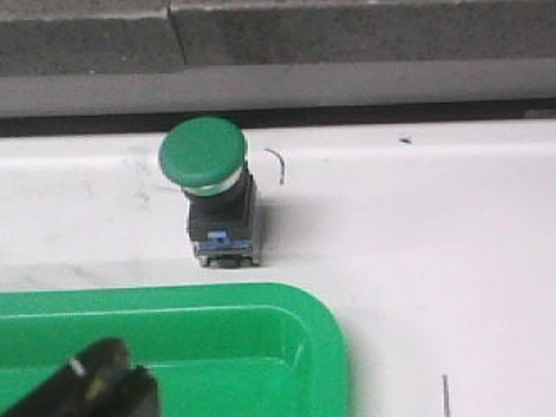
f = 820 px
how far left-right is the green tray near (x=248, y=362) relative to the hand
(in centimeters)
Roughly 6.4cm left.
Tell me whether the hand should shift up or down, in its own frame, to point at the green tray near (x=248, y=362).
Move the gripper down.
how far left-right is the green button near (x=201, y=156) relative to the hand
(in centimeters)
Roughly 8.2cm left.
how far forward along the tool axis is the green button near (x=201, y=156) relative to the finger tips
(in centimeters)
23.7cm along the approach axis.
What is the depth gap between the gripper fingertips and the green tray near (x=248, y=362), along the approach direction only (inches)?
About 8.7in.
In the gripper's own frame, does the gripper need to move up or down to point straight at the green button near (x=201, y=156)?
It's down in the gripper's frame.
